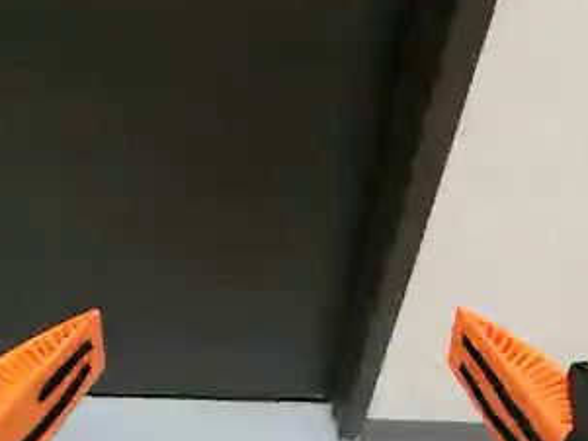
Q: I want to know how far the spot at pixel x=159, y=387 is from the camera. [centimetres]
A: 99.6 centimeters
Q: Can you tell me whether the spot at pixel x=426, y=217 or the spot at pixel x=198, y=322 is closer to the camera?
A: the spot at pixel x=426, y=217
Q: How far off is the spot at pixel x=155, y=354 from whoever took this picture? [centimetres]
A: 90.7 centimeters
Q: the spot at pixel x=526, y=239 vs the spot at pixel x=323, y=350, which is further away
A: the spot at pixel x=323, y=350
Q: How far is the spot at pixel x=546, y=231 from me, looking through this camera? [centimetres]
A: 61.8 centimeters
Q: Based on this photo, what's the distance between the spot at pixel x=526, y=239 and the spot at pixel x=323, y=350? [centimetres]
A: 43.7 centimeters
